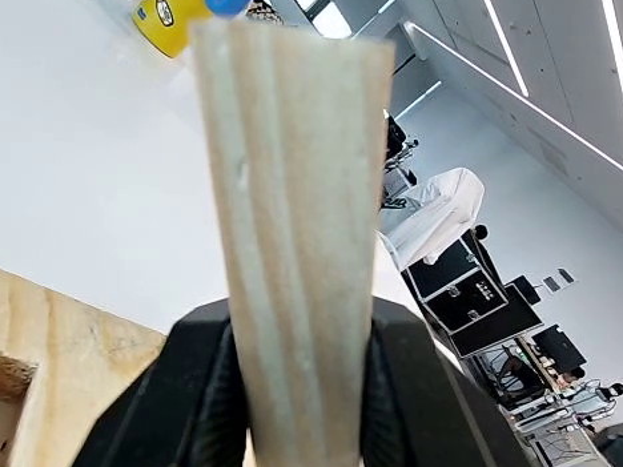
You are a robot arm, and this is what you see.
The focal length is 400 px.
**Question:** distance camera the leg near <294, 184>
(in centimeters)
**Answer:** 6.1 cm.

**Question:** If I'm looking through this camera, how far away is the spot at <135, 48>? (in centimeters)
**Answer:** 48.1 cm.

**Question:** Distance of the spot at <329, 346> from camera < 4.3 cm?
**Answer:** No.

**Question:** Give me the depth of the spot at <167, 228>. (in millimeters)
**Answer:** 288 mm.

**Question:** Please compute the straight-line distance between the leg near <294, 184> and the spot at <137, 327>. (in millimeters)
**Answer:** 145 mm.

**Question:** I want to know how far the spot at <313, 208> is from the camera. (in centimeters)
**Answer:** 6.2 cm.

